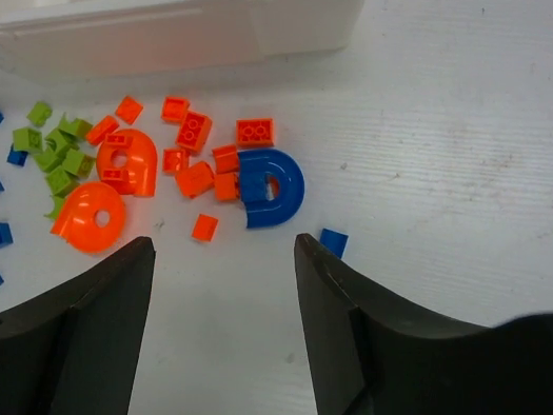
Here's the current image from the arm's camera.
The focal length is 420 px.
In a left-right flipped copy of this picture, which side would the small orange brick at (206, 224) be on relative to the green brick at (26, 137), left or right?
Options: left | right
left
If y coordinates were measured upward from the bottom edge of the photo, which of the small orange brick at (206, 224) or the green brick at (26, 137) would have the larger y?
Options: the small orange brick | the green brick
the green brick
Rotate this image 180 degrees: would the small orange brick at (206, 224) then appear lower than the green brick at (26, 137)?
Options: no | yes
no
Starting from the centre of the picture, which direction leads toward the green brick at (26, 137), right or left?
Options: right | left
left
